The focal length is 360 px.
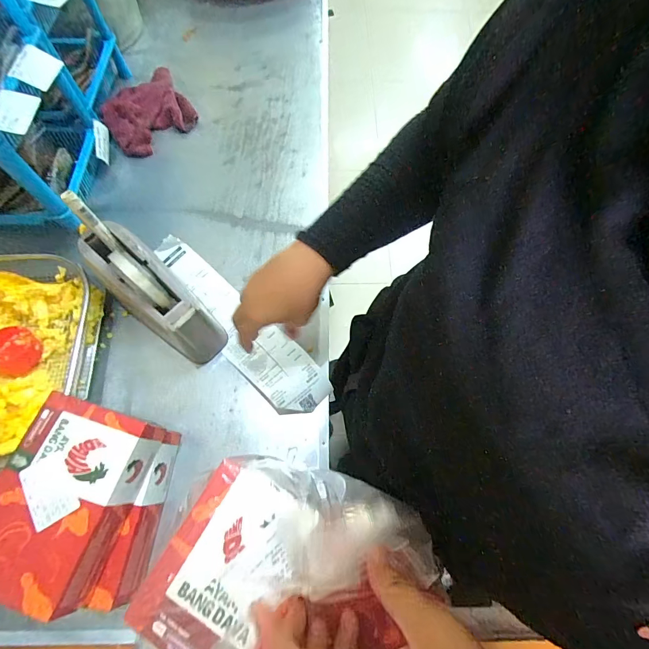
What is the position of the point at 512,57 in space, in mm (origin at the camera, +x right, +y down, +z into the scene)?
(123, -175, 238)

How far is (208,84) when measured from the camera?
0.683 metres

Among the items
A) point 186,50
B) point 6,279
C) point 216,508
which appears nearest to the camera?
point 216,508

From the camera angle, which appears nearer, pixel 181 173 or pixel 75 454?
pixel 75 454

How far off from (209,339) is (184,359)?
0.143 feet

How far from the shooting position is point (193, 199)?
1.948ft

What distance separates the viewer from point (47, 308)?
0.501 m

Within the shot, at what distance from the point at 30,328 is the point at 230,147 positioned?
42.5 cm

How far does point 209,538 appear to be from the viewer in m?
0.246

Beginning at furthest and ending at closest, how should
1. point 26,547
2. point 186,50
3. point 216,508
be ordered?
point 186,50, point 26,547, point 216,508

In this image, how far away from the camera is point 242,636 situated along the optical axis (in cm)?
22.8

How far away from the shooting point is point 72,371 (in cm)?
47.7

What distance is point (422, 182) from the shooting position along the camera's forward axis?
1.148ft

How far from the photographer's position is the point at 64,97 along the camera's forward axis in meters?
0.547

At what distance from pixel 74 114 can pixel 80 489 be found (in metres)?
0.548

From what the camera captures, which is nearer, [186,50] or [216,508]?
[216,508]

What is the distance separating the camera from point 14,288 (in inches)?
19.31

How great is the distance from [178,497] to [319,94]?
2.307ft

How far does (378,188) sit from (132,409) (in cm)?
40.8

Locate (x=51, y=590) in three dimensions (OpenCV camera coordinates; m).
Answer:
(-0.238, 0.233, 0.318)

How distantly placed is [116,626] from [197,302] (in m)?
0.387

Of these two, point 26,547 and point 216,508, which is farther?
point 26,547

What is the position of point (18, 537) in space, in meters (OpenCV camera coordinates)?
(-0.278, 0.194, 0.331)
